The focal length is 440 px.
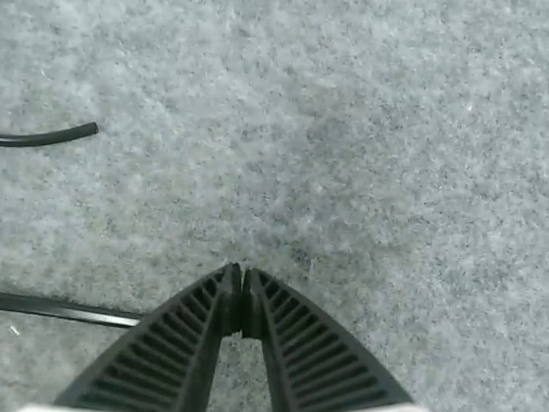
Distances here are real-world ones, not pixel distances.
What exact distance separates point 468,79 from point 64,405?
217mm

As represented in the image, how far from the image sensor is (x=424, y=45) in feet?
0.713

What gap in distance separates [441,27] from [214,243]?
0.159 metres

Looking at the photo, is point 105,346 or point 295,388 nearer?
point 295,388

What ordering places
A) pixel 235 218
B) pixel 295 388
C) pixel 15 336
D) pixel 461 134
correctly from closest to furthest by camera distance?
1. pixel 295 388
2. pixel 15 336
3. pixel 235 218
4. pixel 461 134

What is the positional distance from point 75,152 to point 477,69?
19.1 centimetres

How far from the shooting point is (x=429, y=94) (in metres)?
0.211

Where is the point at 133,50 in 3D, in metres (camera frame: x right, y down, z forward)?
(-0.056, -0.062, 0.177)

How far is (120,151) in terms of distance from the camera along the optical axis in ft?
0.544

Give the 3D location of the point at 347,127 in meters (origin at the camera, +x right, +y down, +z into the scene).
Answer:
(0.032, -0.035, 0.194)

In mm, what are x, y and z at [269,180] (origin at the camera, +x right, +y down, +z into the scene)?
(-2, -10, 178)

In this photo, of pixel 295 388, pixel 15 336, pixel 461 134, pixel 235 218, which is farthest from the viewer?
pixel 461 134

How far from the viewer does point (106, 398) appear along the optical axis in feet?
0.261

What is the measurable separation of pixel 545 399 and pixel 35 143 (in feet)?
0.740

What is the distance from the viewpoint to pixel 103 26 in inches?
6.96

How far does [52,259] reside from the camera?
0.151m

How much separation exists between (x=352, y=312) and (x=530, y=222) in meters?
0.102

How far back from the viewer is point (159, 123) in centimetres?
17.2

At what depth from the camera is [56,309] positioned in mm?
146

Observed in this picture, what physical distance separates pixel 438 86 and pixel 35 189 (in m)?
0.180

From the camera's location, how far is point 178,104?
17.6 centimetres

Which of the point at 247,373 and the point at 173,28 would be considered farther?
the point at 173,28

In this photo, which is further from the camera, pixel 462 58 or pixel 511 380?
pixel 462 58
